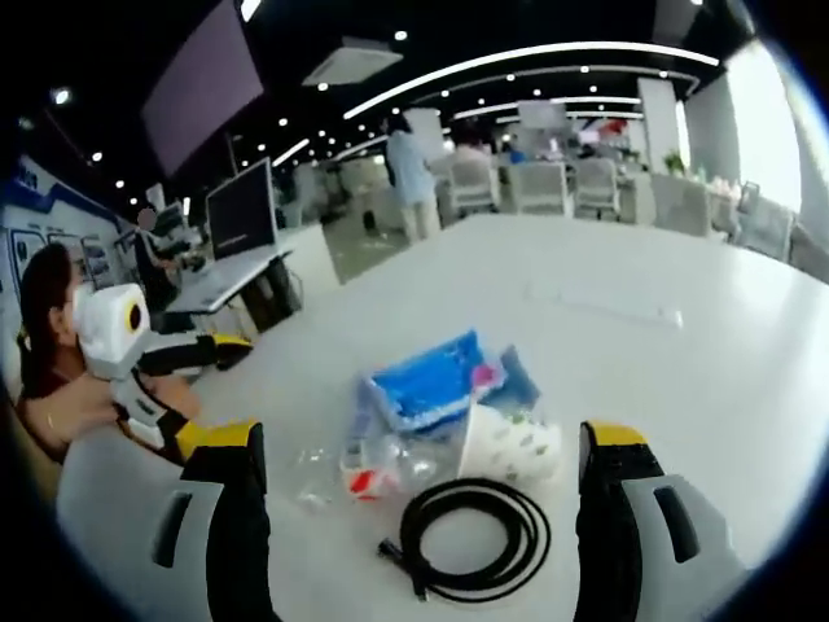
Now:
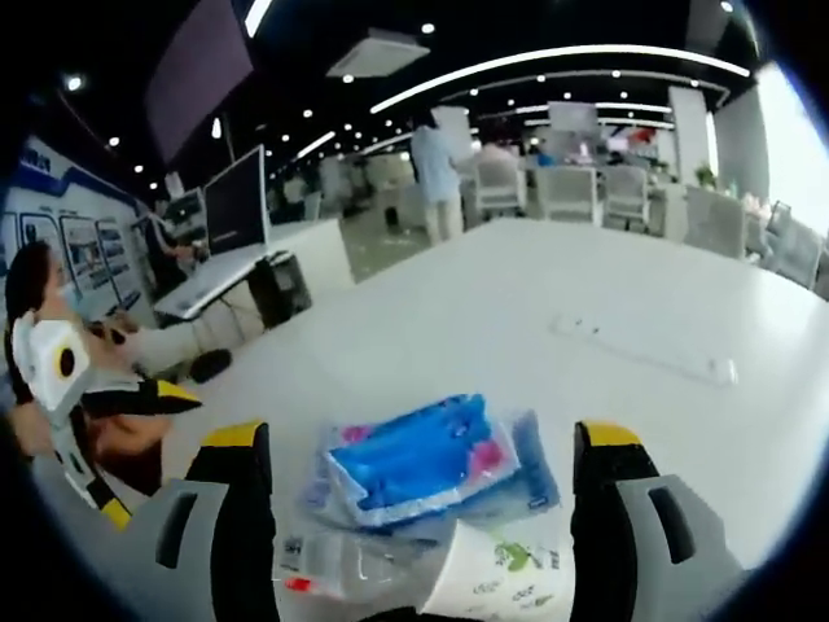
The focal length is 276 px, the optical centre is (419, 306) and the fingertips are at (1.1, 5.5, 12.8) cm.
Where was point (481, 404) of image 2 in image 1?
[474, 337]
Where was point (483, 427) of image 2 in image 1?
[477, 353]
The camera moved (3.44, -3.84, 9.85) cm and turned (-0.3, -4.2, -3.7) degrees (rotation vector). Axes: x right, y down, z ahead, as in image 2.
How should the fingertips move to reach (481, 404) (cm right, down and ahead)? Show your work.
Same point in image 1: (474, 337)
Lens distortion: too large to triangulate
Depth by eye: about 20.5 cm
Right of the camera: about 4.9 cm
Down from the camera: about 7.8 cm
Offset = (right, down, depth) - fingertips = (4.9, 7.8, 20.5) - (1.1, 5.5, 12.8) = (3.8, 2.3, 7.7) cm
Between the fingers? no
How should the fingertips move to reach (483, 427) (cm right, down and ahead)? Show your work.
Same point in image 1: (477, 353)
Lens distortion: too large to triangulate
Depth by eye: about 20.6 cm
Right of the camera: about 5.2 cm
Down from the camera: about 9.8 cm
Offset = (right, down, depth) - fingertips = (5.2, 9.8, 20.6) - (1.1, 5.5, 12.8) = (4.1, 4.3, 7.8) cm
Between the fingers? no
